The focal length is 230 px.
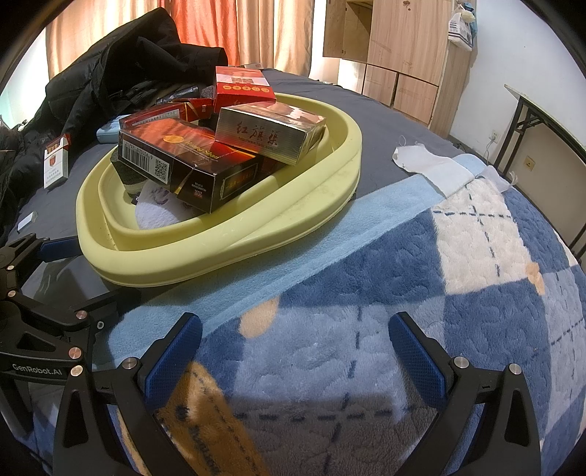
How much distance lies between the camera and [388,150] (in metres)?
0.226

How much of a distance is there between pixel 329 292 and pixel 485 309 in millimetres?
119

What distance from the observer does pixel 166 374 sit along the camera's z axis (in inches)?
2.84

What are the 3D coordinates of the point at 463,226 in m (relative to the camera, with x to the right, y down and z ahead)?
(0.147, -0.022, 0.161)

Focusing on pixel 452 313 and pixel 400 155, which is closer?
pixel 452 313

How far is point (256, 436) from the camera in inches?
3.31

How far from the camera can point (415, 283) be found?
0.137 metres

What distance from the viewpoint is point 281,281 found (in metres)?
0.137

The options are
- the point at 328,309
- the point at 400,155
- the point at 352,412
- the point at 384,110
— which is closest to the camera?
the point at 352,412

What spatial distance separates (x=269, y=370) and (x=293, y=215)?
84 mm

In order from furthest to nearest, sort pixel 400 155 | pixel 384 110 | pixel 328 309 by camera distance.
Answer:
pixel 384 110, pixel 400 155, pixel 328 309

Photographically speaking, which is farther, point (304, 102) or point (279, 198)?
point (304, 102)

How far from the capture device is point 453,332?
0.114 m

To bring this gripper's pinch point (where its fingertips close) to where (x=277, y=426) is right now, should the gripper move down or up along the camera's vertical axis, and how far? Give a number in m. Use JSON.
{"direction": "down", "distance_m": 0.047}

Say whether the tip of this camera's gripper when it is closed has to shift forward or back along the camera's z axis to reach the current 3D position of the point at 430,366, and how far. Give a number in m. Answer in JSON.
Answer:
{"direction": "back", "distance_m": 0.063}

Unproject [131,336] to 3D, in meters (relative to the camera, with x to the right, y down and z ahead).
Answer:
(-0.098, 0.052, 0.109)

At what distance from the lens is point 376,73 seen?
136.8 cm

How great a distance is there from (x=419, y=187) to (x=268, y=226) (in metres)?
0.151

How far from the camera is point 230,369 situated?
10.6cm

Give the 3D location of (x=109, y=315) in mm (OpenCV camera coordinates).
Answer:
(-115, 40, 106)

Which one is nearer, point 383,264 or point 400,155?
point 383,264

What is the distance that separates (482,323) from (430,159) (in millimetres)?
182

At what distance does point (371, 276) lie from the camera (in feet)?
0.460

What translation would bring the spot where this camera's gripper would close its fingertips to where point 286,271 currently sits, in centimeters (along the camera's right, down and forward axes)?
(-0.5, -2.4, 1.1)

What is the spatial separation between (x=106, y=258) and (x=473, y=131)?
2.107m

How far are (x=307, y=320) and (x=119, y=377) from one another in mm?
98

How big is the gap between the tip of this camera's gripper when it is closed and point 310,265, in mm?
33
